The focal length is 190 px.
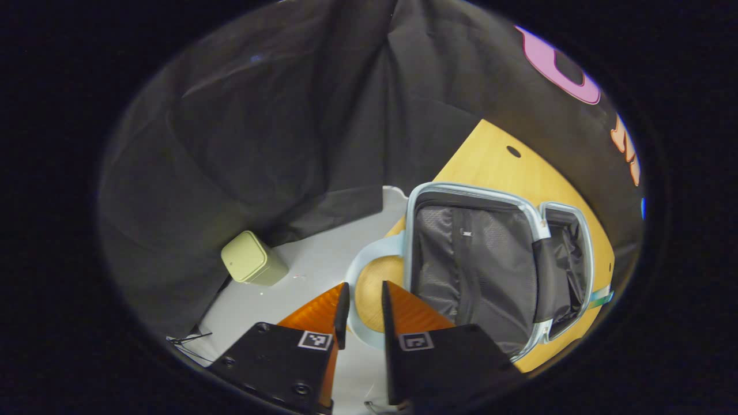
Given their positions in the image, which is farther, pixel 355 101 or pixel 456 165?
pixel 355 101

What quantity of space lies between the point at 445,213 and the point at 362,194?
66.1cm

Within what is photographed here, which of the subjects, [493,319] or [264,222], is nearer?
[493,319]

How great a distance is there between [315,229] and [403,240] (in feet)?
2.22

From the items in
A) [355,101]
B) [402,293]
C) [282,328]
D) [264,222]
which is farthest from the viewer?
[264,222]

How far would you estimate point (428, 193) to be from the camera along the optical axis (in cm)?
21.0

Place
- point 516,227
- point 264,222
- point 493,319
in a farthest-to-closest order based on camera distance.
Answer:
point 264,222 > point 516,227 > point 493,319

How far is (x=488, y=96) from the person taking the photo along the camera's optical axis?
398 millimetres

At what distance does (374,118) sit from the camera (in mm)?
596

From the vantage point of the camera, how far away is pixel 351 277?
14.9 cm

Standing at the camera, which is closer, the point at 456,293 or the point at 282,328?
the point at 282,328

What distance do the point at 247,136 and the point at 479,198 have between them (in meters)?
0.47

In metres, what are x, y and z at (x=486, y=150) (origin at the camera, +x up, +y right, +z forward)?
(0.183, 0.309, 0.388)

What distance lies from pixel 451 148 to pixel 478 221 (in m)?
0.60

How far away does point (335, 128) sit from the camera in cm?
52.9

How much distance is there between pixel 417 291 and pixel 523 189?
15.32 inches

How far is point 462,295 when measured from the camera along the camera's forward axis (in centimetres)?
16.8

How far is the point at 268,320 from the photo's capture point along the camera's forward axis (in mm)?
606

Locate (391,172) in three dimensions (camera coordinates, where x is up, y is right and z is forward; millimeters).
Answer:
(241, 124, 981)

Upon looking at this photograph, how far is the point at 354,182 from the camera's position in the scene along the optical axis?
0.79m

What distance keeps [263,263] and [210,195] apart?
1.002 feet

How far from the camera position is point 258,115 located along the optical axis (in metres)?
0.30

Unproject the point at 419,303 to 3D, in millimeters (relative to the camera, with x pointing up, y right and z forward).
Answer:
(-66, 32, 100)
